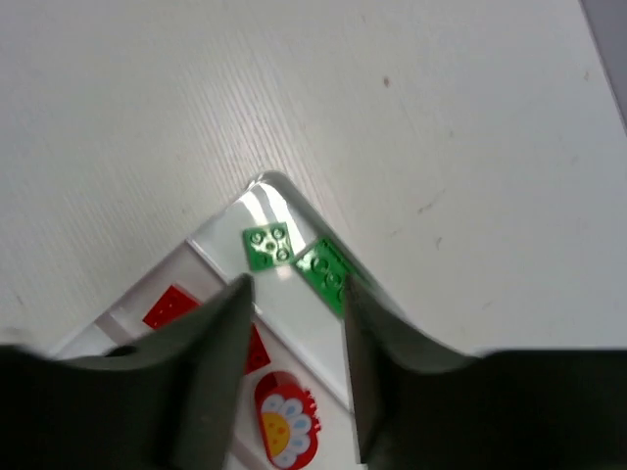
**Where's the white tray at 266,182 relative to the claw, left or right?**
Left

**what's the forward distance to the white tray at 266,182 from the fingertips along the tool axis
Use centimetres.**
Roughly 14.3cm

